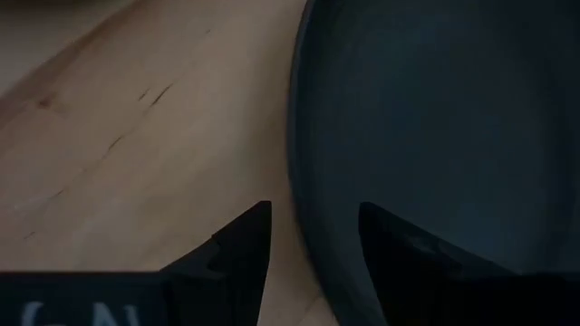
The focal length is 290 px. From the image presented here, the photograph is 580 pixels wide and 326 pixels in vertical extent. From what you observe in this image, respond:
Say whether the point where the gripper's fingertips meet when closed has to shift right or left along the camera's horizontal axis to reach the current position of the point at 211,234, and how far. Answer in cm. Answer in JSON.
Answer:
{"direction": "left", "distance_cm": 4.3}

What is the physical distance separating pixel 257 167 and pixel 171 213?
0.039 metres

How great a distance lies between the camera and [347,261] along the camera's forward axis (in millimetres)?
125

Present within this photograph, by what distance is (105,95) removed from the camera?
0.348 ft

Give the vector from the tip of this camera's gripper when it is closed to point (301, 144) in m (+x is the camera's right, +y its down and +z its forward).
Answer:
(-0.006, -0.028, 0.014)

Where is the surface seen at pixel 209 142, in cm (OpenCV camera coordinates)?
(-3.4, -1.0, 12.0)

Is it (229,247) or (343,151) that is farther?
(343,151)

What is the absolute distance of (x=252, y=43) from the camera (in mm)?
130

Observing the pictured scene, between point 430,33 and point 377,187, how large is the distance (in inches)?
3.23

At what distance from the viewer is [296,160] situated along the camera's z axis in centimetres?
12.2

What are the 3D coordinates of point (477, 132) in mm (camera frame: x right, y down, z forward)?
(96, -17, 151)

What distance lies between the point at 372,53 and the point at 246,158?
75 millimetres

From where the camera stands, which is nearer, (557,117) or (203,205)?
(203,205)

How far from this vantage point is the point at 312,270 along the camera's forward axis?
0.430 feet

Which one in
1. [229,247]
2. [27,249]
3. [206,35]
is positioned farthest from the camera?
[206,35]

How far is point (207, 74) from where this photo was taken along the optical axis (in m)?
0.121

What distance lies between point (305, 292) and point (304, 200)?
0.043 meters

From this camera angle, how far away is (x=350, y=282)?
0.410ft

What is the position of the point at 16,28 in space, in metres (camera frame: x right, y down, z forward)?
(-0.092, -0.046, 0.097)

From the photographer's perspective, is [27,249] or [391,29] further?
[391,29]

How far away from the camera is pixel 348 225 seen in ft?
0.419

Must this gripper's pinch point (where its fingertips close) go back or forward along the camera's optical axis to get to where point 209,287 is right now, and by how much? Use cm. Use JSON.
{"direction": "back", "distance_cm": 6.3}

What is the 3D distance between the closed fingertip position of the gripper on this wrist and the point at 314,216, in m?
0.014

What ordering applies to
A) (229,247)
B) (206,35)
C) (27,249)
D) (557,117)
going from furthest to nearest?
(557,117), (206,35), (27,249), (229,247)

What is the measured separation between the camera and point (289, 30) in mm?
137

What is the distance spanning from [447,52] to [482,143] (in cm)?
5.1

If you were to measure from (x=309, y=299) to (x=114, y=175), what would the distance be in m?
0.095
